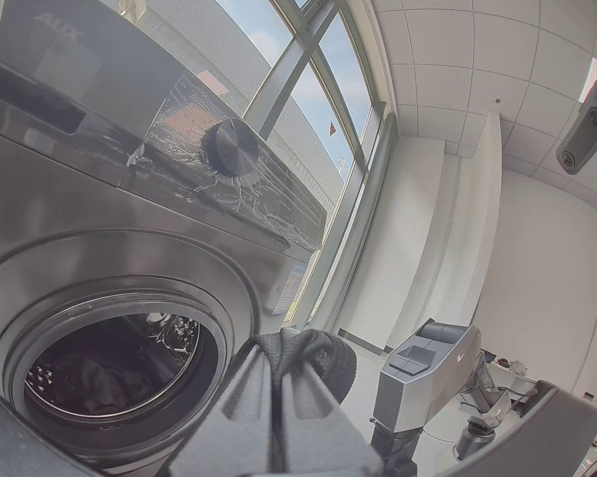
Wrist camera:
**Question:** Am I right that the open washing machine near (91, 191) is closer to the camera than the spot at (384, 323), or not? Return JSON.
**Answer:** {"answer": true}

